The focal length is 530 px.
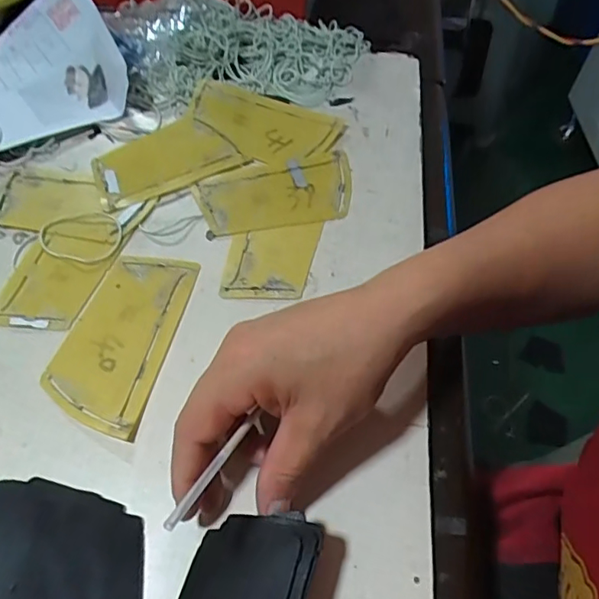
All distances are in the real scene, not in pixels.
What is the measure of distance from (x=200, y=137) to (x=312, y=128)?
90 millimetres

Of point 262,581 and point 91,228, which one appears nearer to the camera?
point 262,581

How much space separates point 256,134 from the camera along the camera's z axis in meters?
0.421

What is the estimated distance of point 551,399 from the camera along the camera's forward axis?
1103 millimetres

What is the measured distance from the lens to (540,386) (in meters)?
1.098

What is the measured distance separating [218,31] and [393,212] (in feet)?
0.800

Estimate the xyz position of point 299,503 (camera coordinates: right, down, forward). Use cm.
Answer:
(0.0, 11.3, 29.2)

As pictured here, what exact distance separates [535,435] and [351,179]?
0.893 m

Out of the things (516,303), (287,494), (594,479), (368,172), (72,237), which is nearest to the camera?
(594,479)

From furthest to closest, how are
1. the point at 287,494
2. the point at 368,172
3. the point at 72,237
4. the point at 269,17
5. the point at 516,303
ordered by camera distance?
the point at 269,17, the point at 368,172, the point at 72,237, the point at 516,303, the point at 287,494

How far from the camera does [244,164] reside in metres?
0.411

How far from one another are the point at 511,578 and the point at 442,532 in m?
0.081

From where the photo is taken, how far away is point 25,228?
37.0 cm

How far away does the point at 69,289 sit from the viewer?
1.130 ft

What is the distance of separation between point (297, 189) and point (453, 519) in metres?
0.248

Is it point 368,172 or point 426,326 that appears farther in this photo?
point 368,172

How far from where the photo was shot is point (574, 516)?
0.730 feet

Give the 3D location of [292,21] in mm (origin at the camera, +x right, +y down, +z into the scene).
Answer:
(-7, -258, 487)

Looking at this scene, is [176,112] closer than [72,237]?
No

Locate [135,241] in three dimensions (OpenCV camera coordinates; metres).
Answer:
(-0.114, -0.040, 0.367)

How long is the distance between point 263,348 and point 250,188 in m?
0.186

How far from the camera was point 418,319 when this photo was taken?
0.834 ft

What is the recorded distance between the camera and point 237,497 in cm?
27.9
